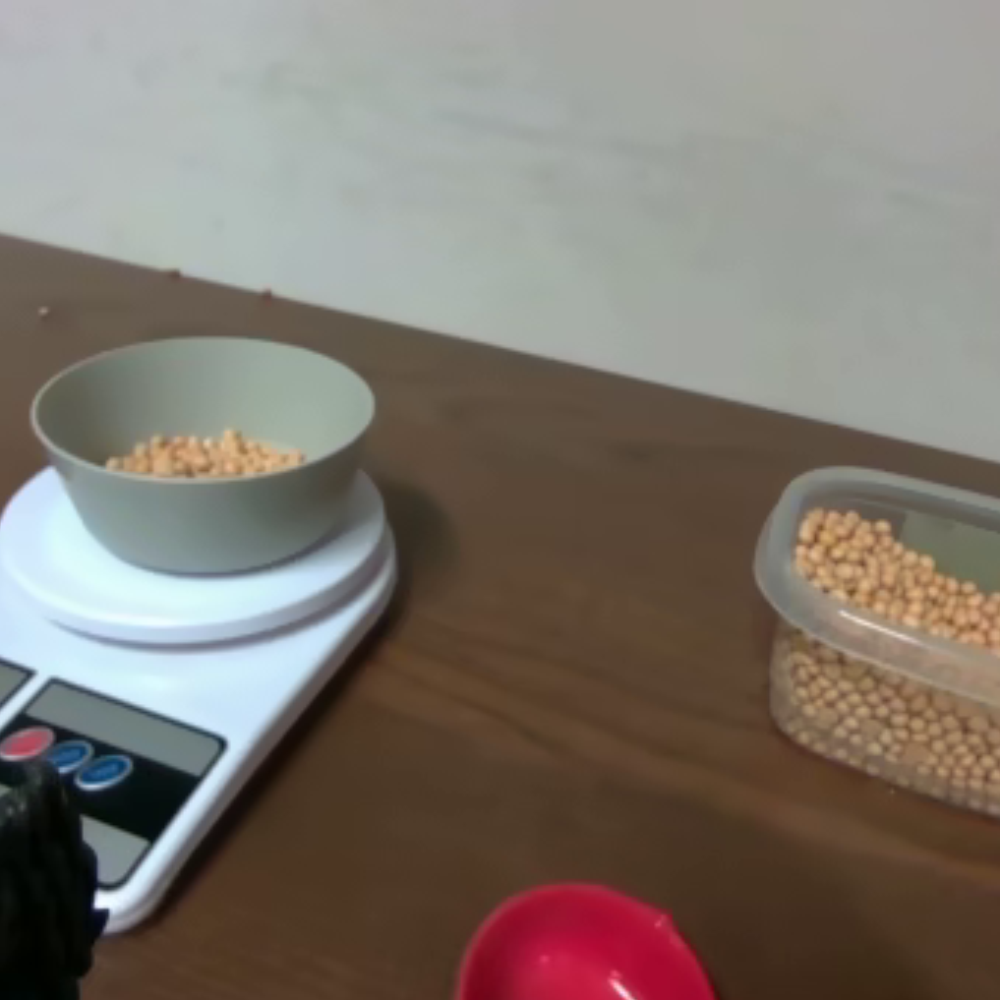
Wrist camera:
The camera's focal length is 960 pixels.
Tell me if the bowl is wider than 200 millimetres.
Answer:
nope
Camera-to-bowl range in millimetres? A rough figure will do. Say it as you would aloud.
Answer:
three hundred eighty-eight millimetres
